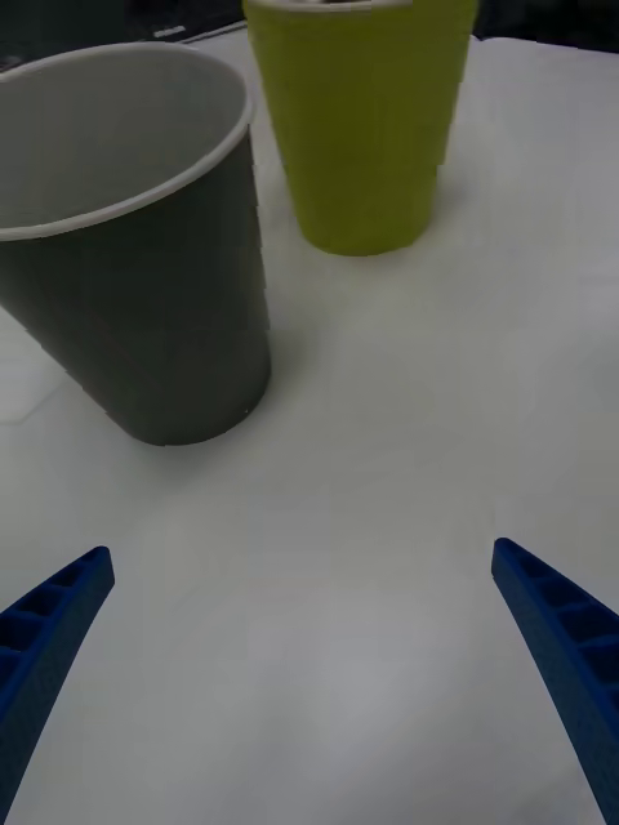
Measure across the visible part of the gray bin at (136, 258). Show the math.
True size: about 28.5 cm
Opposite edges: (113, 45), (145, 440)
Size in pixels = sqrt((145 - 113)^2 + (440 - 45)^2) = 396 px
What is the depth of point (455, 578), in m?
0.347
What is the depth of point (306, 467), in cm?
40.7
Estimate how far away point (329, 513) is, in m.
0.383
